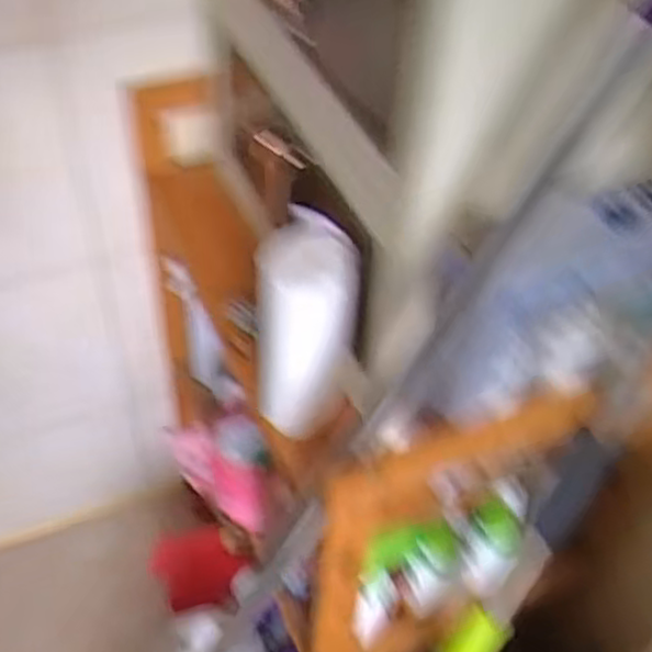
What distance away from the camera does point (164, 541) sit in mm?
1289

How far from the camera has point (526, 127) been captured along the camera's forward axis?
1.612 feet

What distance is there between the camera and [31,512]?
1337 millimetres

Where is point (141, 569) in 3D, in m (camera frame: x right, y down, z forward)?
(-0.302, 0.396, 1.345)

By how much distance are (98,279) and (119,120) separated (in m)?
0.219

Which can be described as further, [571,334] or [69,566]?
[69,566]

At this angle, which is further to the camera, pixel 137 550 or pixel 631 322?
pixel 137 550

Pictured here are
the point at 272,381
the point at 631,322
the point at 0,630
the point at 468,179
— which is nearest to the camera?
the point at 468,179

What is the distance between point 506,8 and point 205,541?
1.003m

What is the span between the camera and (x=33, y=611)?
1.331m

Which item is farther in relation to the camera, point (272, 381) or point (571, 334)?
point (272, 381)

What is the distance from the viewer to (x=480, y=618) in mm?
754

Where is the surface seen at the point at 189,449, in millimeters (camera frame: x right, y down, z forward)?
(-222, 200, 1339)

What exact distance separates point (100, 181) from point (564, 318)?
1.996 feet

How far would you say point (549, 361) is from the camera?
0.602 metres

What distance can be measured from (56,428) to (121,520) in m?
0.211

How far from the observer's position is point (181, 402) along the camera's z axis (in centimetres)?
128.9

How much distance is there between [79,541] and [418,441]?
92.5cm

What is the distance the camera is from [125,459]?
52.54 inches

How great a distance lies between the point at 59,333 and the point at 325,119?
1.619 ft

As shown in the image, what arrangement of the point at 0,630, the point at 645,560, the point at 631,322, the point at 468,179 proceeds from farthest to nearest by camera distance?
the point at 0,630 > the point at 645,560 > the point at 631,322 > the point at 468,179

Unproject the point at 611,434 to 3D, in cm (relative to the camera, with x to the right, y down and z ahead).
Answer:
(21.6, 8.2, 63.3)

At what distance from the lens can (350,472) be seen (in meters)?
0.586
